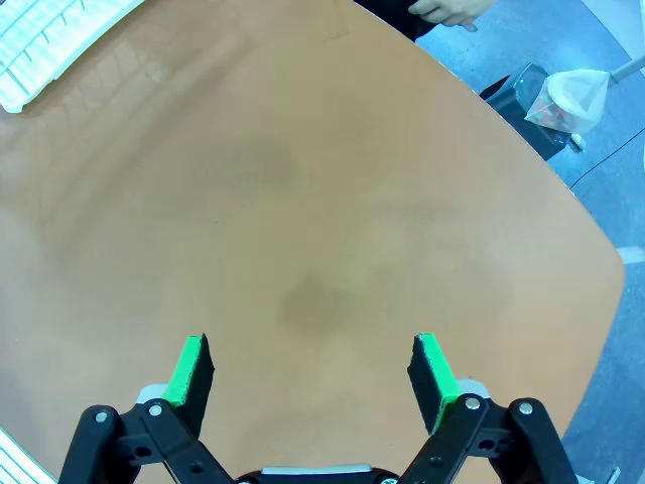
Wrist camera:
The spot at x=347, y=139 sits 32.6cm from the camera.
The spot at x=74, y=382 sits 25.0cm from the camera.
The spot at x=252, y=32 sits 32.3cm from the camera.
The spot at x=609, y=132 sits 146.4cm from the camera.
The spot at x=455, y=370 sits 31.7cm from the camera.
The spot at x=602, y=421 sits 121.0cm from the camera.
